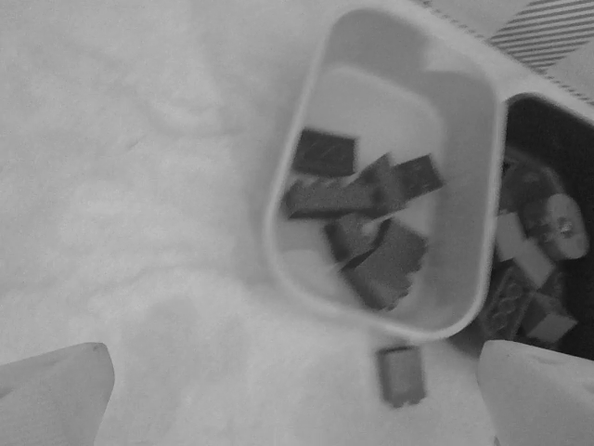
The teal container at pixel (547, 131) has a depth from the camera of 0.352 m.
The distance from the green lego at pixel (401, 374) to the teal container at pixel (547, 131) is 0.274 m.
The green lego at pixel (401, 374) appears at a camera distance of 0.280 m.
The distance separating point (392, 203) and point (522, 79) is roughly 0.290 m.
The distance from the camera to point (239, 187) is 0.291 m.
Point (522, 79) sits 0.430 m from the camera.
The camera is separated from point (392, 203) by 0.286 m.
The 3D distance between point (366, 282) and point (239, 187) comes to 0.122 m.
